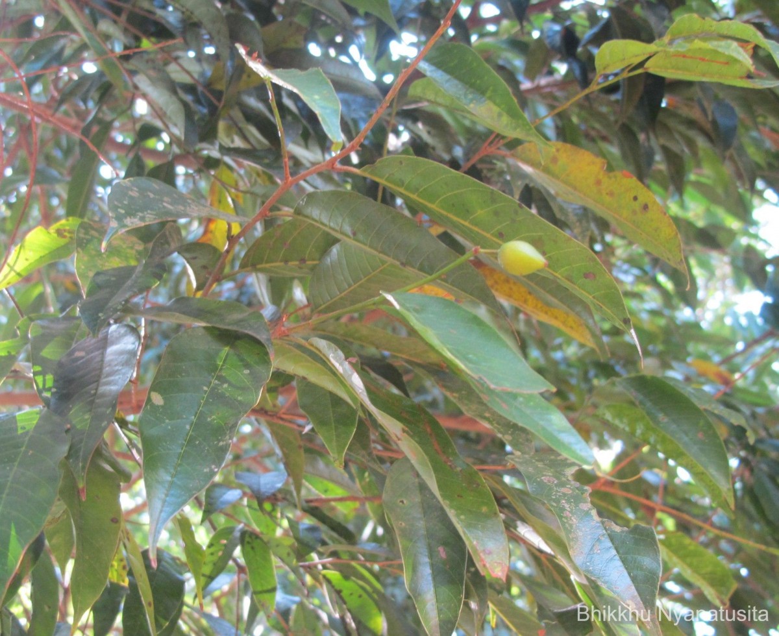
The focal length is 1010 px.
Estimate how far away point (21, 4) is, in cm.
48.7
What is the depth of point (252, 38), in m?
0.43
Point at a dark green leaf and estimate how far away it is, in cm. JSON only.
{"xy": [195, 414], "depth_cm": 29.7}
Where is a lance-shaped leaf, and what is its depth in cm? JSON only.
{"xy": [499, 226], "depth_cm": 33.9}
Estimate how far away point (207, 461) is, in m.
0.29
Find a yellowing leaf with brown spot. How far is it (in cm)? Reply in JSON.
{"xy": [605, 195], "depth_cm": 38.6}
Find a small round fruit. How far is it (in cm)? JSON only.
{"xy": [520, 257], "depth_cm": 29.8}
